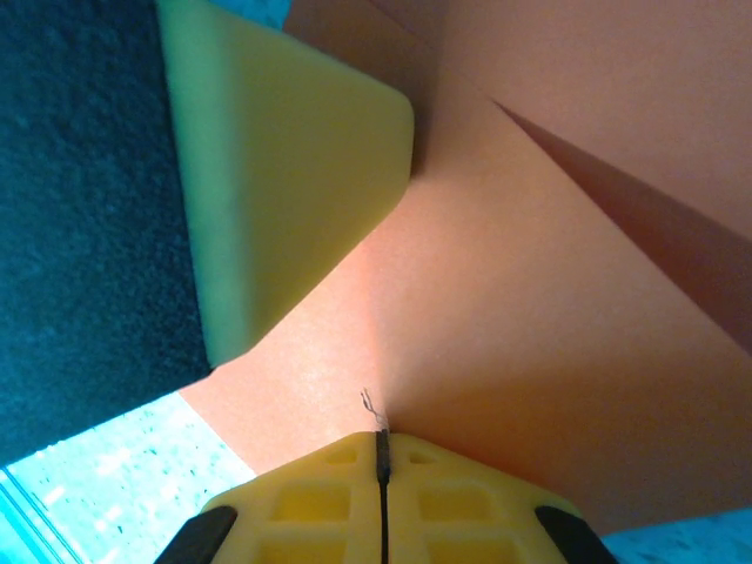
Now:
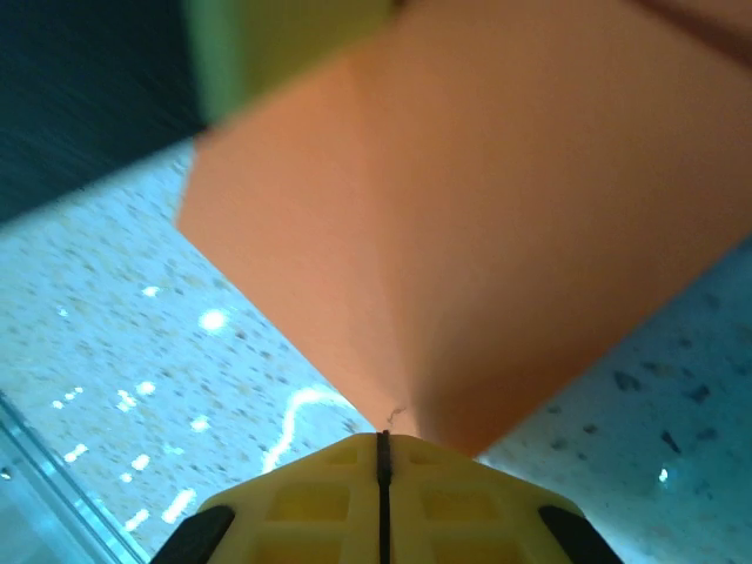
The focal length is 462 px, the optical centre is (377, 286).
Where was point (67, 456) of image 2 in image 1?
[46, 499]
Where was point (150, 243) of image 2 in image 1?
hidden
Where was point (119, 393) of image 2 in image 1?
[104, 456]
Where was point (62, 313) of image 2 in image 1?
hidden
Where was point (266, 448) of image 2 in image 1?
hidden
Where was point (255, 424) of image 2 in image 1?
hidden
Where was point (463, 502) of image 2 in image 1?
on the gripper
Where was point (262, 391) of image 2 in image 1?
hidden
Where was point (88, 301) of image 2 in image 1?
hidden
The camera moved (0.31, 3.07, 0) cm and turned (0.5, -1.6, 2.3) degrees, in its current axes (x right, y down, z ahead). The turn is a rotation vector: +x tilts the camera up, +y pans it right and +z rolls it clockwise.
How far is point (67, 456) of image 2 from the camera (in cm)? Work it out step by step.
Same point in image 1: (46, 499)
Lens distortion: small
With the camera's turn undone = (46, 499) rotated by (-0.5, 1.6, -2.3) degrees = (73, 512)
Disparity in y = 512 - 456 = 56 px
Pixels from centre = 512 - 286 = 226 px
Depth = (focal length * move down - pixels from centre * move ahead) / disparity = (462 * 3.07 - 226 * 0) / 56 = (1418.34 - 0) / 56 = 1418.34 / 56 = 25.3 cm
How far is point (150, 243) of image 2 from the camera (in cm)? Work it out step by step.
Same point in image 1: hidden, so can't triangulate
Depth ~ 13.6 cm
